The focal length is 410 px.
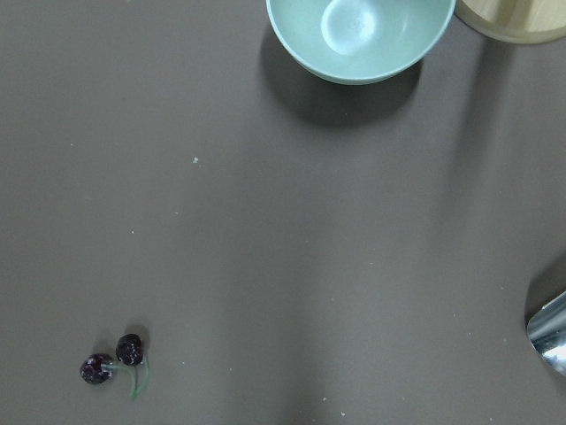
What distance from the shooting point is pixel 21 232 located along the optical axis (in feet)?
1.209

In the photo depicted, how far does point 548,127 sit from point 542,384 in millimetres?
208

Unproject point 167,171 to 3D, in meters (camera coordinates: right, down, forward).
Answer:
(-0.102, -0.035, 0.359)

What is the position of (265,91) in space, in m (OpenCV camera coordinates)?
(-0.016, -0.103, 0.353)

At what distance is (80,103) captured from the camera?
1.206 feet

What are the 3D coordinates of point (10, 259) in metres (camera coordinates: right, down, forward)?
(-0.248, 0.044, 0.369)

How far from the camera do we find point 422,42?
301mm

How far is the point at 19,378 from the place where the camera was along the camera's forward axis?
0.364 metres

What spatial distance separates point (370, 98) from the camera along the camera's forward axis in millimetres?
345

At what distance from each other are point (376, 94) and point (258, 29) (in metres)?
0.116

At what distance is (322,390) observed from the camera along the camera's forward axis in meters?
0.341

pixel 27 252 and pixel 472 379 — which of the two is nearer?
pixel 472 379

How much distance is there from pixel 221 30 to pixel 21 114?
0.650ft

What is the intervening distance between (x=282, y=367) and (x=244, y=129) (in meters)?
0.205

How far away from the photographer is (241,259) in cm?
35.0

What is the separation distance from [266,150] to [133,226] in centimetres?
13.4

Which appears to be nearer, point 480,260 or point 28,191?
point 480,260

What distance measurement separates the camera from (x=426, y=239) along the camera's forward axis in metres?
0.337

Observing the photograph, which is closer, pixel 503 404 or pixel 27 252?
pixel 503 404

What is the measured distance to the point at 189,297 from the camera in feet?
1.159

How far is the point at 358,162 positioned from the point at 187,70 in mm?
170
